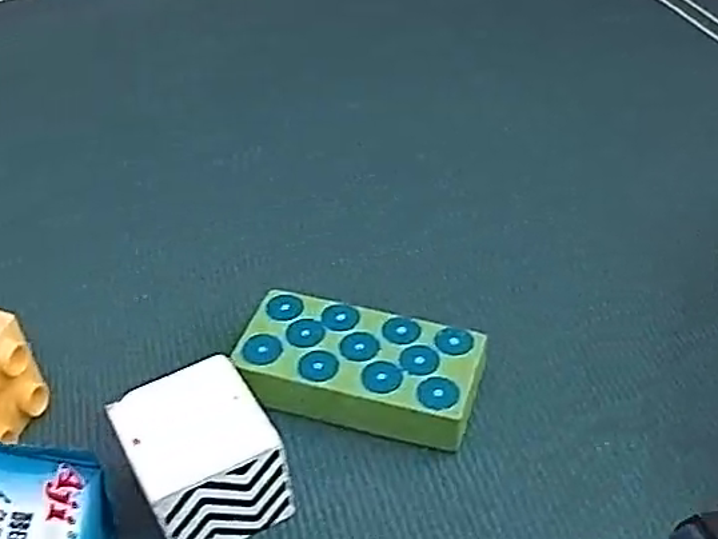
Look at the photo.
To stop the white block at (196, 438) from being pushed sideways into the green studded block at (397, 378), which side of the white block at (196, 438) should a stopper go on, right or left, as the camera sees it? right
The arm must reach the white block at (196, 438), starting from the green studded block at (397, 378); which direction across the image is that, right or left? left
